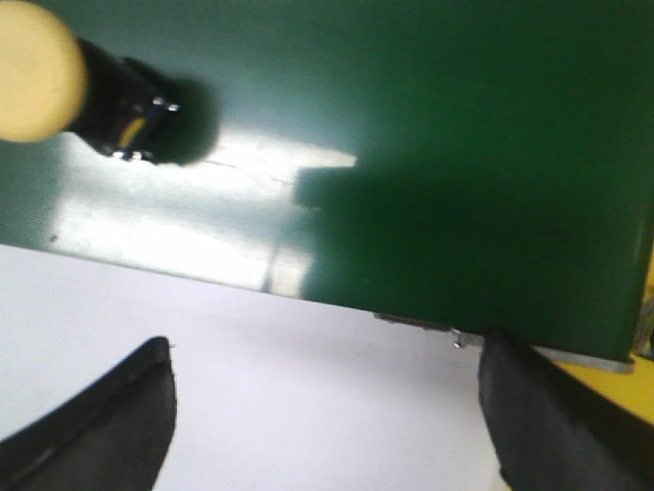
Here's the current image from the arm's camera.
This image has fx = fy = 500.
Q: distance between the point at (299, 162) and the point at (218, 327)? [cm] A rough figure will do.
13 cm
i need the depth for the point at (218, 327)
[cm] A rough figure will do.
29 cm
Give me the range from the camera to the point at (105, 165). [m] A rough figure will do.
0.21 m
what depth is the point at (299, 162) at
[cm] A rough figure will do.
21 cm
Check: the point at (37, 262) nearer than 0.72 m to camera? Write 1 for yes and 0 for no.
1
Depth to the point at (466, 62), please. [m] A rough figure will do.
0.20 m
